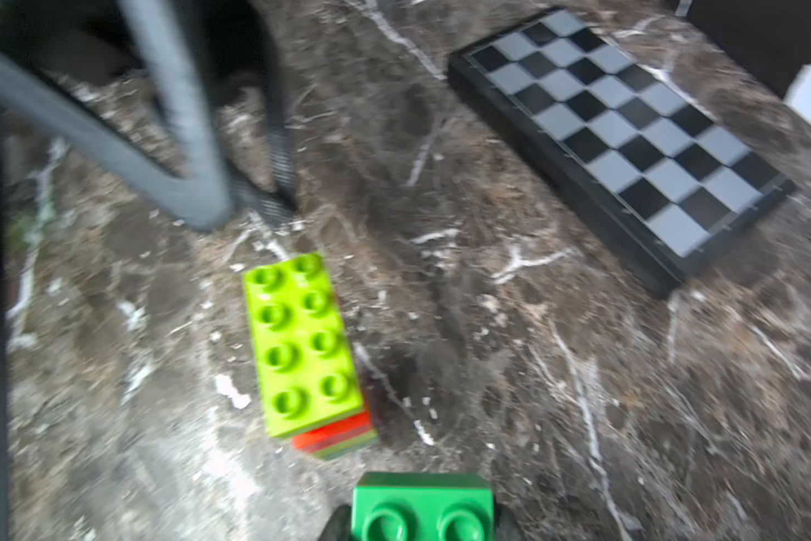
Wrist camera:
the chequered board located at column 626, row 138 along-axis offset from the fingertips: 277 mm.
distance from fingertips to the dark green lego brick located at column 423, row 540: 17 mm.
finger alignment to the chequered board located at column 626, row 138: 172 mm to the right / 67 mm up.
